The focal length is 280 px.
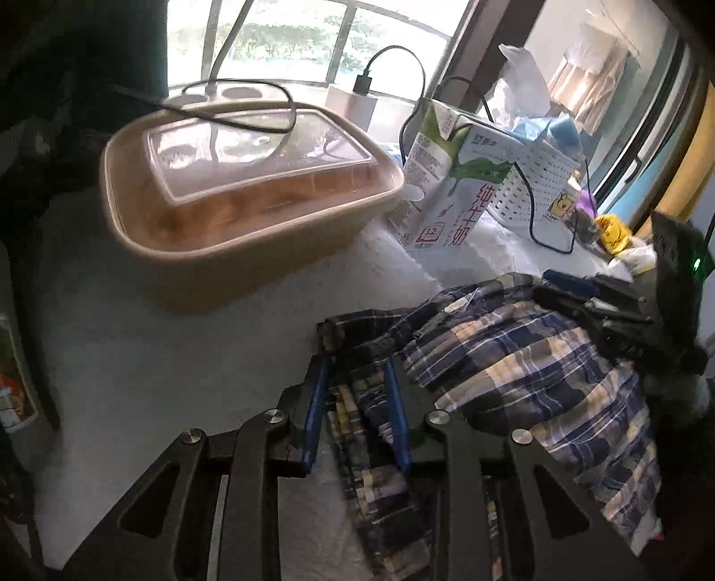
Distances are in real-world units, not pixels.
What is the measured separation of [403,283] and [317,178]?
0.090m

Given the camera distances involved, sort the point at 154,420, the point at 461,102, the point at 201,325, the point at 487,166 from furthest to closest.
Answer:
1. the point at 461,102
2. the point at 487,166
3. the point at 201,325
4. the point at 154,420

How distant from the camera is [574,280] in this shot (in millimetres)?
192

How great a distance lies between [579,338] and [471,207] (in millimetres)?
129

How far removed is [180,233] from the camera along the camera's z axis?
3.36 inches

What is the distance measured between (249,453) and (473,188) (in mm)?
199

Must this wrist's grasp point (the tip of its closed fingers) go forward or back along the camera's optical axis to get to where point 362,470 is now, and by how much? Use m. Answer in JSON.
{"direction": "back", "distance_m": 0.030}

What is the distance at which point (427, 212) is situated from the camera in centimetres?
17.8

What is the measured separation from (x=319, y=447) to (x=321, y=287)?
90 mm

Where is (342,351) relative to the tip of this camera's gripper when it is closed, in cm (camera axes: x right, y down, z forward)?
(-0.5, -0.8, 0.0)

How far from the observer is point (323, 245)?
0.498 ft

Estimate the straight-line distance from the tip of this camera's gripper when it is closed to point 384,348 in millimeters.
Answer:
18

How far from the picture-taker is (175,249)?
82 millimetres

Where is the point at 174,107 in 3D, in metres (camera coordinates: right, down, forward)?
(-0.107, -0.112, 0.107)

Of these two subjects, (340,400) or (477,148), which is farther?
(477,148)

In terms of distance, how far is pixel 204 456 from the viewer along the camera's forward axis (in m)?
0.060

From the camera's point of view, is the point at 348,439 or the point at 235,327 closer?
the point at 348,439

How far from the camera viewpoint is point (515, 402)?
11.6 centimetres

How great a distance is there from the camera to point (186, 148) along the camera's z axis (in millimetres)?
102

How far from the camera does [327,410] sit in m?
0.116

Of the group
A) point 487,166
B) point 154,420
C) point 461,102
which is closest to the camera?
point 154,420

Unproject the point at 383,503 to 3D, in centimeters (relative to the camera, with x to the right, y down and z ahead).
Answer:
(1.2, 8.8, 9.1)

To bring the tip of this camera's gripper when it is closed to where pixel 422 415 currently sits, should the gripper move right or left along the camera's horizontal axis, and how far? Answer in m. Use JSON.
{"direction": "right", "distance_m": 0.022}

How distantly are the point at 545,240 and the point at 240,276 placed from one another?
1.174 feet

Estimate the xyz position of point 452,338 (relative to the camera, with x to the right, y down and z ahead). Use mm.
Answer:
(51, 22, 137)

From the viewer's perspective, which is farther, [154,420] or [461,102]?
[461,102]

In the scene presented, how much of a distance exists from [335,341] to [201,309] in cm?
7.2
